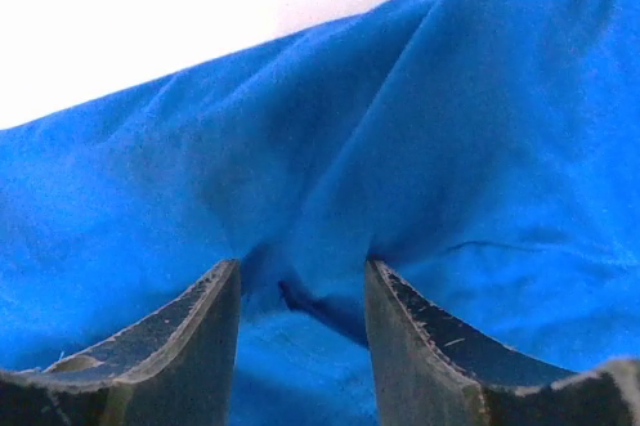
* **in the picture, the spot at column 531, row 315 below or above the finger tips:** below
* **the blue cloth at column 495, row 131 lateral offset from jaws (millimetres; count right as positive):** +58
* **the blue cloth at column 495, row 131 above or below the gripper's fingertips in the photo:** above
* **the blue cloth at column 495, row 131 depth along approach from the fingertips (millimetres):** 28
